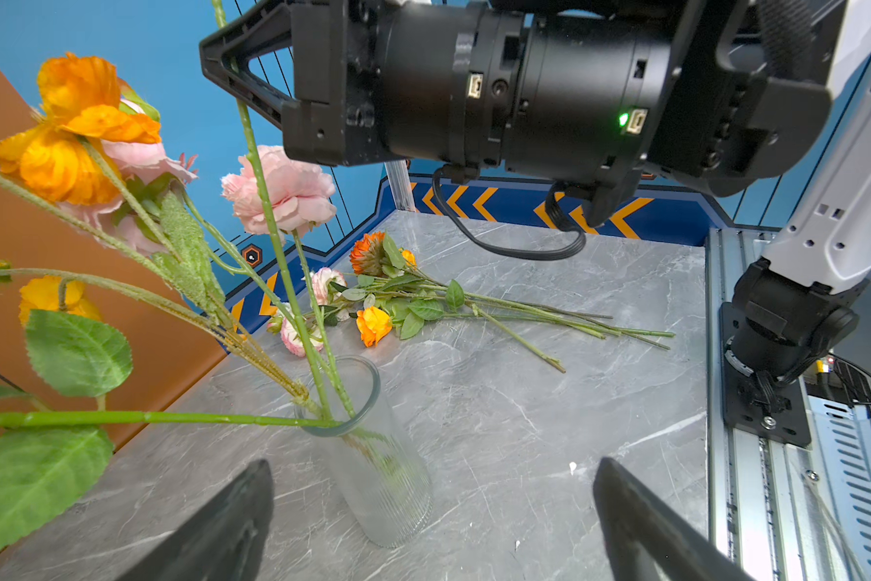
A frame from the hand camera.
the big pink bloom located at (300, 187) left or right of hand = left
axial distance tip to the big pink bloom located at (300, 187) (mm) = 185
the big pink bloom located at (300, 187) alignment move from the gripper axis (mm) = left 94, then up 41
